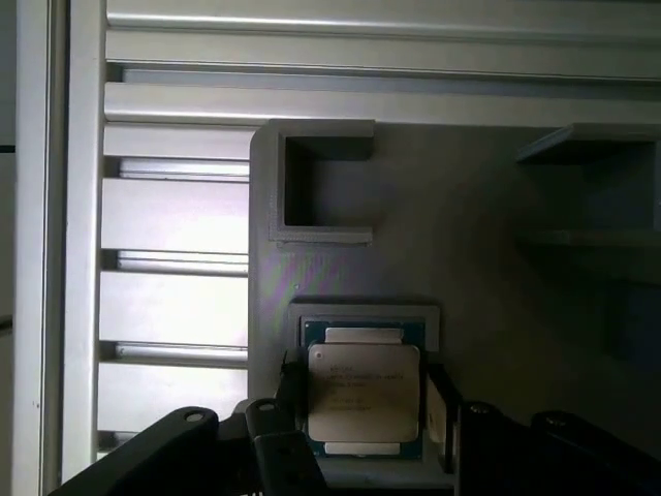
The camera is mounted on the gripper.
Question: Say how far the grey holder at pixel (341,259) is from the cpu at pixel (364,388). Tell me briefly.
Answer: Roughly 50mm in a straight line.

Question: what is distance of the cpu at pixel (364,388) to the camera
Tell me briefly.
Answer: Its depth is about 154mm.

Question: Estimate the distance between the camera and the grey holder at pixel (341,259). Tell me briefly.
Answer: Maybe 165mm.

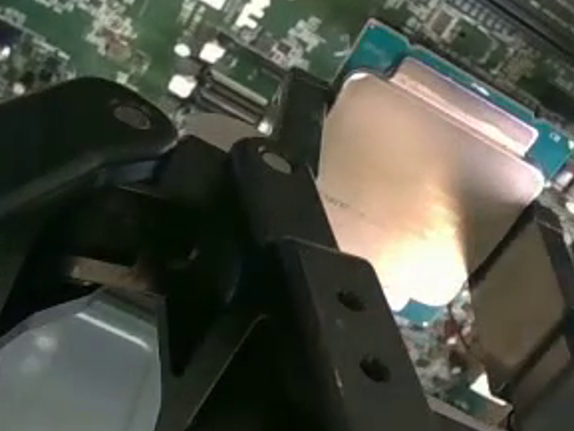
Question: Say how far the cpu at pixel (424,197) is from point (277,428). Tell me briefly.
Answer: Roughly 76mm in a straight line.

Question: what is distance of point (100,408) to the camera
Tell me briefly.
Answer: Its depth is about 391mm.

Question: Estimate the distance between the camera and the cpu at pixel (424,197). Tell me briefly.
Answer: Maybe 145mm.

